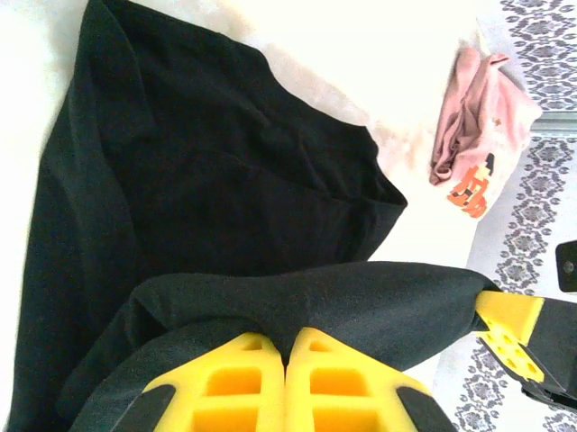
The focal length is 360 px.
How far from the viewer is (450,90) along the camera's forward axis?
0.452 metres

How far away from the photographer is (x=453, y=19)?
427mm

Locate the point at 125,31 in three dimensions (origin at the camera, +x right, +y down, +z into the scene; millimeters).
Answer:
(-76, -90, 169)

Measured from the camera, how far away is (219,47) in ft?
0.685

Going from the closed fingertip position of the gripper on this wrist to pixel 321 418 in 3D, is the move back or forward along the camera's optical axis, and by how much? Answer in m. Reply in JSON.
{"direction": "back", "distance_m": 0.036}

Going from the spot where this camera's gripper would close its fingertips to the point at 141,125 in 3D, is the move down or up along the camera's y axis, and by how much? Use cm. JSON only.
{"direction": "up", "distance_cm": 8.3}

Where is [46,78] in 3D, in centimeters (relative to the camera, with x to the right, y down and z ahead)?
(-10.6, -6.3, 15.8)

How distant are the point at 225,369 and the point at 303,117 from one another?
9.00 inches

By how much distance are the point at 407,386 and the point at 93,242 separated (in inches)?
6.53

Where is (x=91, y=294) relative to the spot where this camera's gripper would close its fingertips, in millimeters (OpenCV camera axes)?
(-100, 5, 89)

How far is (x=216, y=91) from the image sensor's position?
213mm

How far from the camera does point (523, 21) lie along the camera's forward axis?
456 mm

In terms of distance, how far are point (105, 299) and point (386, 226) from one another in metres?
0.264

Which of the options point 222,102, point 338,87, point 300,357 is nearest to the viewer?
point 300,357

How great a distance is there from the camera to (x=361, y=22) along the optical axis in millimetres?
305

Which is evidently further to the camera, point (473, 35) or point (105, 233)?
point (473, 35)

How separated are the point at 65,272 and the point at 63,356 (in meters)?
0.045

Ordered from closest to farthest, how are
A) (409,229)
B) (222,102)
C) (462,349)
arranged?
(222,102), (409,229), (462,349)

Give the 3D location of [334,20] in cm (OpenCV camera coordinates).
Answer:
(4.1, -15.9, 28.1)

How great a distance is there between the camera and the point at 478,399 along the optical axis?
26.28 inches

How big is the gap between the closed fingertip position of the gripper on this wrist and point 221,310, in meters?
0.023

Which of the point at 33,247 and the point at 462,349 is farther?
the point at 462,349

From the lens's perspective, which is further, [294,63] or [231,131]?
[294,63]

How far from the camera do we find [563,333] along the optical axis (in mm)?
225

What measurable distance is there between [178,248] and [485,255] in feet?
2.251

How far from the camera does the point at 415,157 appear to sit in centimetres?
42.9

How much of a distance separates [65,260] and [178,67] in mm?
117
